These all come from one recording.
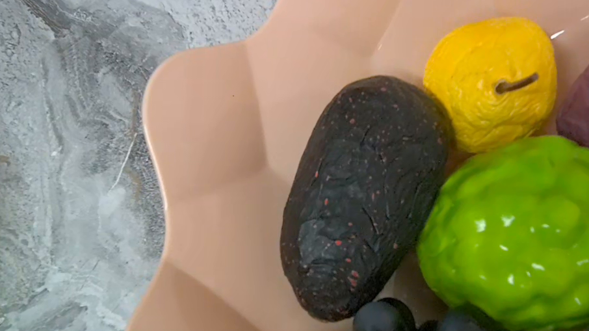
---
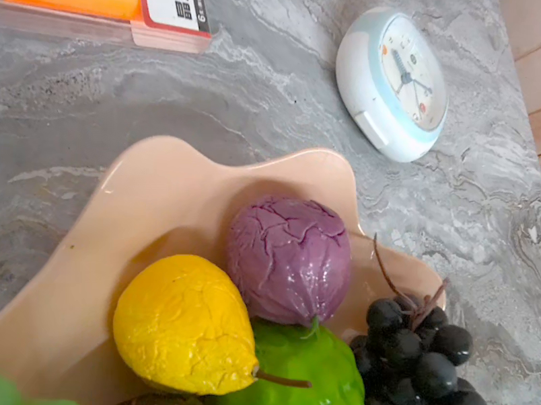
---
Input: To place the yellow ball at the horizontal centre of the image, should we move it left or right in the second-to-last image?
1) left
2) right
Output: 1)
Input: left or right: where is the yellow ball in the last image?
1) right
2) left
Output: 2)
